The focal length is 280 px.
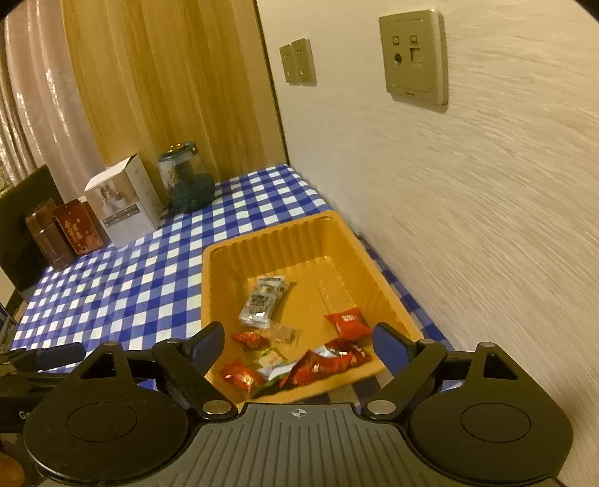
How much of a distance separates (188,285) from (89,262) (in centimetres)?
40.4

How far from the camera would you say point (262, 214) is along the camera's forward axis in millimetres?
598

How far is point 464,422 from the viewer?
0.046 metres

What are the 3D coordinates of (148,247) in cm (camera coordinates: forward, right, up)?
(60.0, -35.3, 2.8)

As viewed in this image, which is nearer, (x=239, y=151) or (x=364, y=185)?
(x=364, y=185)

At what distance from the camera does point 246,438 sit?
0.048 m

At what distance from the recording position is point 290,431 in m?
0.050

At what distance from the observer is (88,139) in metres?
1.182

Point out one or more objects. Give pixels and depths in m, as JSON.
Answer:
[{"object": "snacks", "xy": [300, 365], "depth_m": 0.251}]

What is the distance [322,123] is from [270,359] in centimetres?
39.4

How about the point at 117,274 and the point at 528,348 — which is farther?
the point at 117,274

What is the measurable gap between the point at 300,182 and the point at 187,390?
2.153ft

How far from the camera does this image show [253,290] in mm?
396

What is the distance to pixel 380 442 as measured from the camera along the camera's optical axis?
0.046m

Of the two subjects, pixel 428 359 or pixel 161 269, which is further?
pixel 161 269

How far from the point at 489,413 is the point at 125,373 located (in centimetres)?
9.5

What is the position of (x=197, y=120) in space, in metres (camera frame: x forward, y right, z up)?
(0.650, -0.266, 0.370)

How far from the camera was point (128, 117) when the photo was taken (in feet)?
1.878
